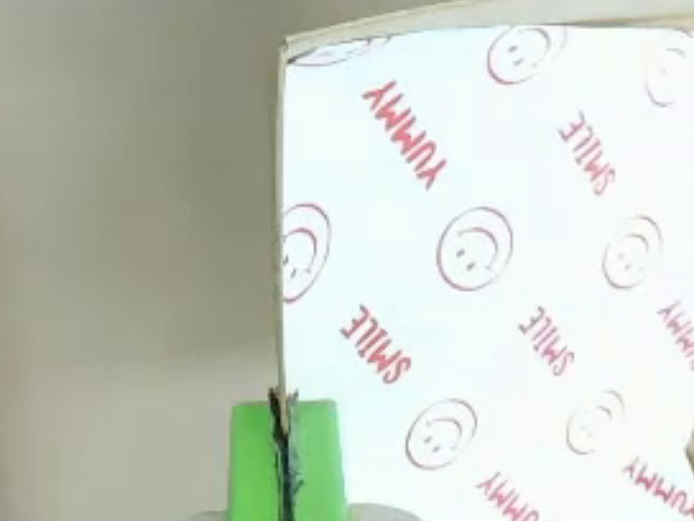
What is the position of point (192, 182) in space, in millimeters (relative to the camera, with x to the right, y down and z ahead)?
(-62, -31, 369)

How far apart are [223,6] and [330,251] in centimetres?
23.3

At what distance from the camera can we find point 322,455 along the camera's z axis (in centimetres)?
12.6

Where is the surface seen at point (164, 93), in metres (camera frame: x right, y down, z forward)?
(-0.073, -0.066, 0.359)

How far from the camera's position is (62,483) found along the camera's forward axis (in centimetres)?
38.2

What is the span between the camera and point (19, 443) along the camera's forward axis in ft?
1.228

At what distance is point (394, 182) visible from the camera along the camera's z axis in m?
0.154

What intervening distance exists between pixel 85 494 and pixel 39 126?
160 mm

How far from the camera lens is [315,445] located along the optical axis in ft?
0.418

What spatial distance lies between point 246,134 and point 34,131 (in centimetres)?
8.6

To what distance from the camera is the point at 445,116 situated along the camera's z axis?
155mm

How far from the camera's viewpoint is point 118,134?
35.8 cm

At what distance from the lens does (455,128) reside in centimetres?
15.6

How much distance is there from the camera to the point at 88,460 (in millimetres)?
383

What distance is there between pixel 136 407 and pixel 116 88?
13.4 cm

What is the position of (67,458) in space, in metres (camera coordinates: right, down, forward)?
(-0.119, 0.087, 0.380)
